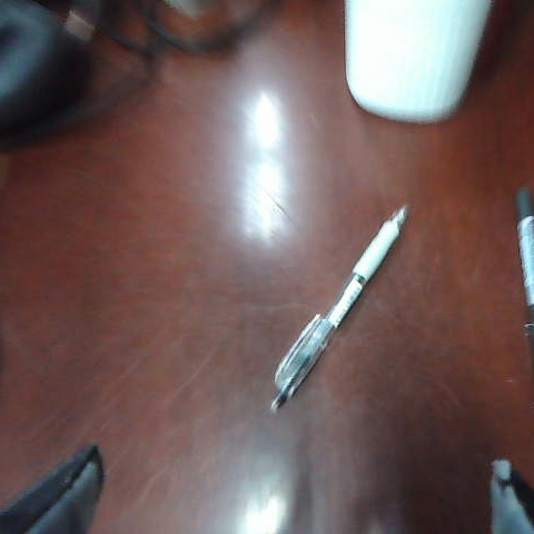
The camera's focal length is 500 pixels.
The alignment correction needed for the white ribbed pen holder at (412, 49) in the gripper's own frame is 48 mm to the right and 46 mm up.
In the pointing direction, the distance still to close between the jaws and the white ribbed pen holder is 269 mm.
